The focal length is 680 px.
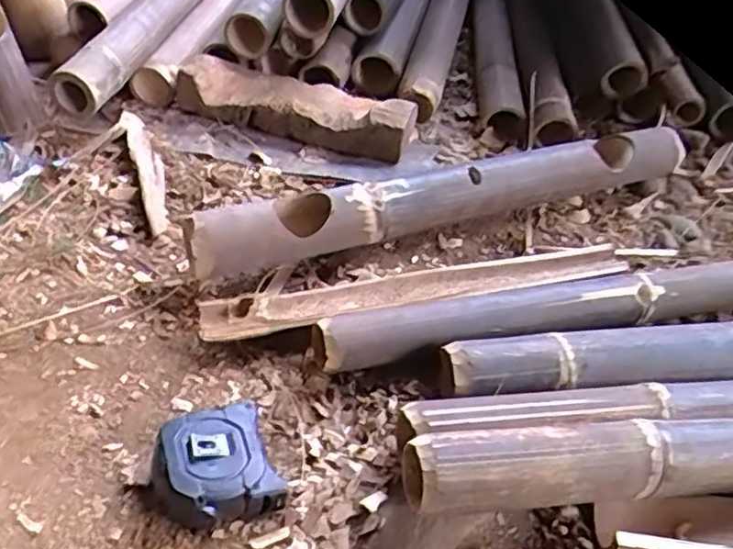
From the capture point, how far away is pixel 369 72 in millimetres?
973

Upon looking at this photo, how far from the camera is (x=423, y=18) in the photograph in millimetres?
968

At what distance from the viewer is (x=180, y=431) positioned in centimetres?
47.6

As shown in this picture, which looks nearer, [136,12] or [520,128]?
[136,12]

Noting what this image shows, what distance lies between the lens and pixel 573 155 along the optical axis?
0.777m

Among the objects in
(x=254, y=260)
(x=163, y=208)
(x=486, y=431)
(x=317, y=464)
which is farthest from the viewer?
(x=163, y=208)

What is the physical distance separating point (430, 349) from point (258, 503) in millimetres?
195

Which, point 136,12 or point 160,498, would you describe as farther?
point 136,12

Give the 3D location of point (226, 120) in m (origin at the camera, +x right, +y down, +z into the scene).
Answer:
(-0.175, -0.191, 0.842)

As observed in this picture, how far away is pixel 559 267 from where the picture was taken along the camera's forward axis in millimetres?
702

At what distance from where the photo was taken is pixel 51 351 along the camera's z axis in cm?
57.8

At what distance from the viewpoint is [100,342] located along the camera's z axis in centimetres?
58.7

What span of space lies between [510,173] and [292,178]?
24.5 centimetres

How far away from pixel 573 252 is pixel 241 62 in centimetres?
49.7

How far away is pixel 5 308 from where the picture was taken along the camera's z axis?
2.001 ft

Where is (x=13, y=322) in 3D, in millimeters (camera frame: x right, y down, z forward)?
(-314, 43, 601)

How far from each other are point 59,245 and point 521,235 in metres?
0.482

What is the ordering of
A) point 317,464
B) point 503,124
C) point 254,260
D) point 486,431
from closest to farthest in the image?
point 486,431 → point 317,464 → point 254,260 → point 503,124

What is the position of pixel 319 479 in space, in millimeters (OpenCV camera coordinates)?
(-35, 153, 505)

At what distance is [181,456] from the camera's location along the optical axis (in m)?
0.463

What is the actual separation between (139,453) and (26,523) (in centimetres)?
8.7

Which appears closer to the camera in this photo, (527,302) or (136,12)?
(527,302)

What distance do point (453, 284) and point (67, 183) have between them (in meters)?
0.444
